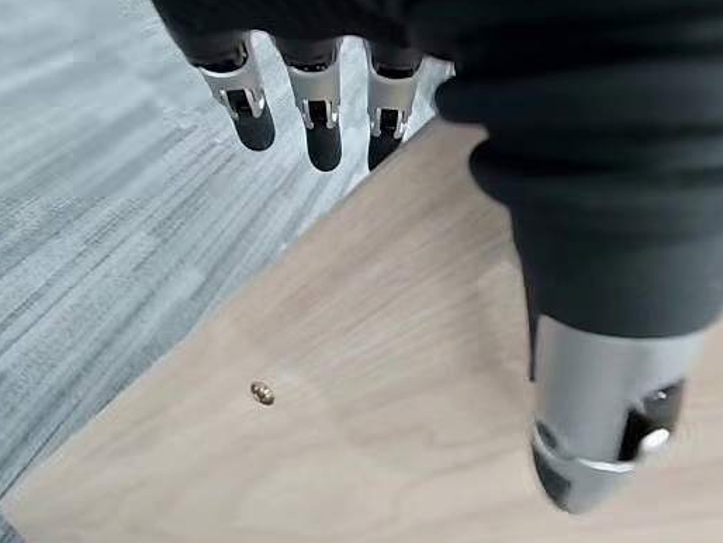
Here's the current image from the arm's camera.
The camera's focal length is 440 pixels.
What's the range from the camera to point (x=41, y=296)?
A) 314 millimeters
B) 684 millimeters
B
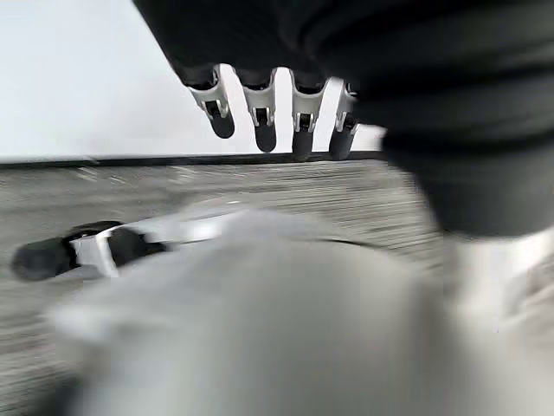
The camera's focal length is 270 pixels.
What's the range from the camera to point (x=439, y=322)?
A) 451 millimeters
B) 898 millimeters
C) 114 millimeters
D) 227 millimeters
C
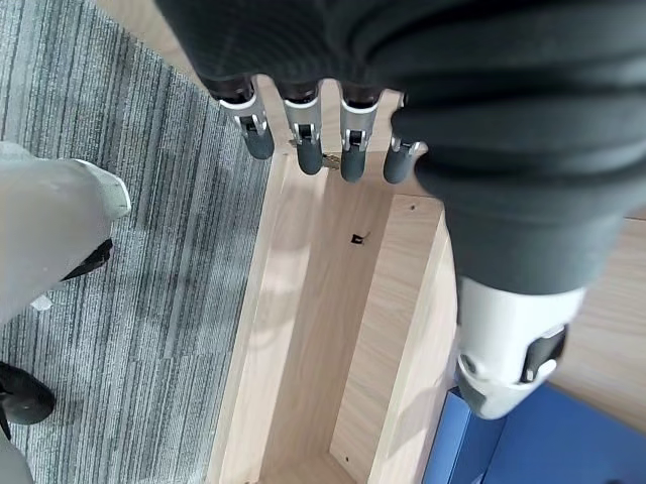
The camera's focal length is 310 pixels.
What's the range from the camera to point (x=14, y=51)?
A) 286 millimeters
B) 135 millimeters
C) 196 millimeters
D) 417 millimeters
D
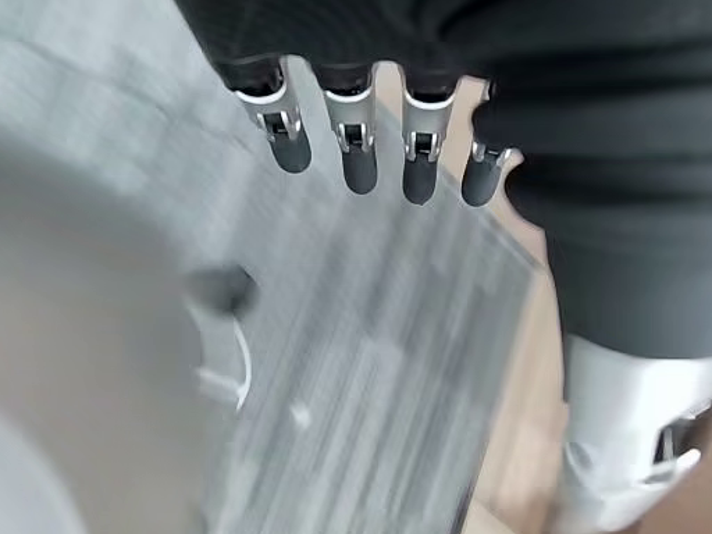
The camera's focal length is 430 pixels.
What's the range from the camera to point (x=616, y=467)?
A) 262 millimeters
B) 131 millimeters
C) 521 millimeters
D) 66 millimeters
D
